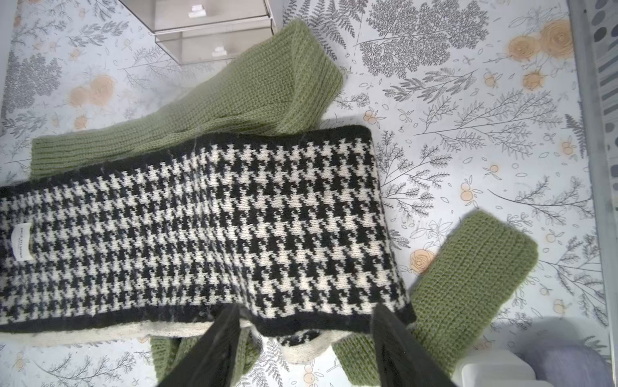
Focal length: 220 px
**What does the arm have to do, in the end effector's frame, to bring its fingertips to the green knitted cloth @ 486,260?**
Shift 200 mm right, 82 mm down and 124 mm forward.

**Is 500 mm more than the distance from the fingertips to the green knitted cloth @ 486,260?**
yes

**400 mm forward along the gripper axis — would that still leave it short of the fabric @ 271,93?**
no

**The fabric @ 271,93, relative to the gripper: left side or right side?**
My answer: left.

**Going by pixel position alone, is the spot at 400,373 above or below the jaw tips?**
In the picture, the spot at 400,373 is below the jaw tips.

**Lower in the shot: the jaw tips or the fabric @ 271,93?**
The jaw tips are lower in the shot.

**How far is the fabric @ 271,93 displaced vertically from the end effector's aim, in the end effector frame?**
Moving 71 mm up aligns it.

